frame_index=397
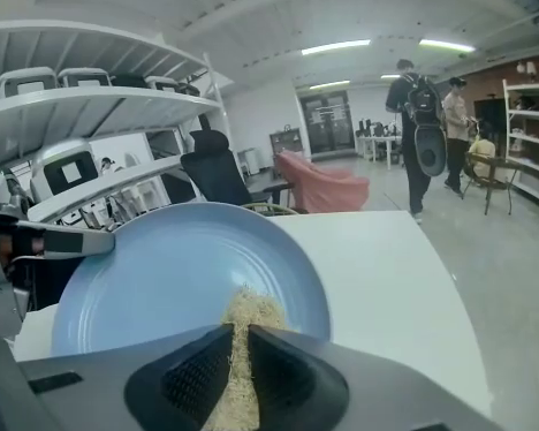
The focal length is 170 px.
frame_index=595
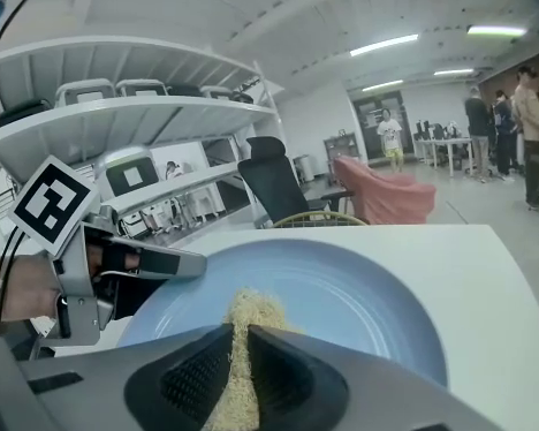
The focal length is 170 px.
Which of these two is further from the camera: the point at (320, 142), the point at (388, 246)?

The point at (320, 142).

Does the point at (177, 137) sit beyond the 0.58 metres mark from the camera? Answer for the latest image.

Yes.

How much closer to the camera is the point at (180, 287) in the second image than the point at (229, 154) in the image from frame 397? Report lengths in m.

1.09 metres.

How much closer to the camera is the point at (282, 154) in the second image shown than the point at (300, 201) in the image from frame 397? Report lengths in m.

0.24 metres.

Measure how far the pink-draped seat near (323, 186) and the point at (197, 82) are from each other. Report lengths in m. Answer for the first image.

4.21 metres.

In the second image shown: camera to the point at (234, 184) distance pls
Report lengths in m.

4.45 metres.

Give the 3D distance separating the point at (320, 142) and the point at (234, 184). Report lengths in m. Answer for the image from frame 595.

2.78 metres.

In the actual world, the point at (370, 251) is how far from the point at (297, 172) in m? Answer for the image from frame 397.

1.12 metres.

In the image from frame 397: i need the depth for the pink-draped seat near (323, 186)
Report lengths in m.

1.30 metres.

